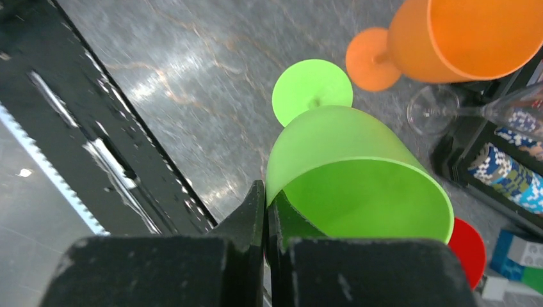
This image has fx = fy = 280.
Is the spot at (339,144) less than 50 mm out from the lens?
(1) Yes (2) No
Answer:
(2)
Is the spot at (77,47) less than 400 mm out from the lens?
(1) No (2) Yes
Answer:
(2)
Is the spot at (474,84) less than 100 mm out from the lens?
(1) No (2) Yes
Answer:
(1)
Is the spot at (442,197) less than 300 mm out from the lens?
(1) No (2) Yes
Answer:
(2)
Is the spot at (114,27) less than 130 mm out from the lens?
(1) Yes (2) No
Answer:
(2)
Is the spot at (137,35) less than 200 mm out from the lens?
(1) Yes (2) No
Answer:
(2)
